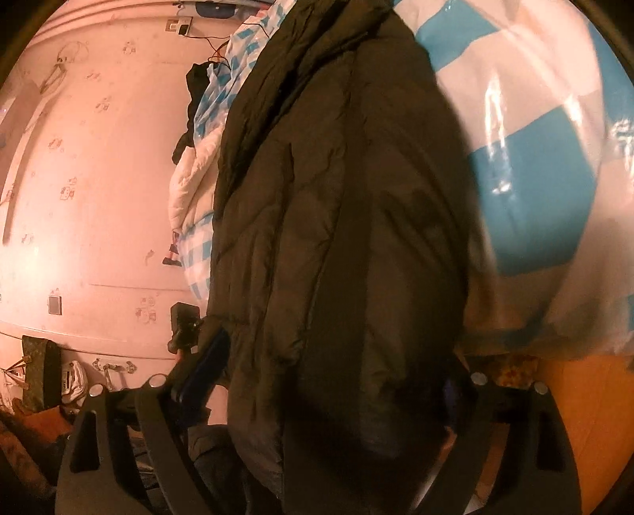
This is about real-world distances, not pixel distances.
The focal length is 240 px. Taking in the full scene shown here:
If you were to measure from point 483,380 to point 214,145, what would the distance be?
0.838 meters

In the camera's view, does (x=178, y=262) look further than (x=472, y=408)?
Yes

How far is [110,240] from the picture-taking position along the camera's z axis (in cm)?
75.9

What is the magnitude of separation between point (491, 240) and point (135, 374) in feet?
3.888

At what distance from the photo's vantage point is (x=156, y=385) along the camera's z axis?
6.4cm

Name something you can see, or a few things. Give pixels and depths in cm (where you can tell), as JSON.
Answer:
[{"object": "white puffy garment", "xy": [190, 178], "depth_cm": 59.7}, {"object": "pink wall", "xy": [79, 178]}, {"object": "jacket", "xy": [341, 221]}]

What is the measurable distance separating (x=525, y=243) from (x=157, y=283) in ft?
3.576

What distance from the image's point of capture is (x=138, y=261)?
0.821 m

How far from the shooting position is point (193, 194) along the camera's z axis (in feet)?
2.101

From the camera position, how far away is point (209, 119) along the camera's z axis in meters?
0.748

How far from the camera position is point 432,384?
0.078m

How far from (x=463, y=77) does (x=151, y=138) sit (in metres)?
1.296

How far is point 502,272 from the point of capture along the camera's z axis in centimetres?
8.3

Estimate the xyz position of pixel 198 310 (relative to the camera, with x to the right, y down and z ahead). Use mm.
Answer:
(-306, 118, 562)

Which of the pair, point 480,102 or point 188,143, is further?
point 188,143

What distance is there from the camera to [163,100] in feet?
2.903

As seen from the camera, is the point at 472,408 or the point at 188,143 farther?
the point at 188,143

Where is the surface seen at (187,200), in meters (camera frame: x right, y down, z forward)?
(-0.394, -0.191, 0.641)
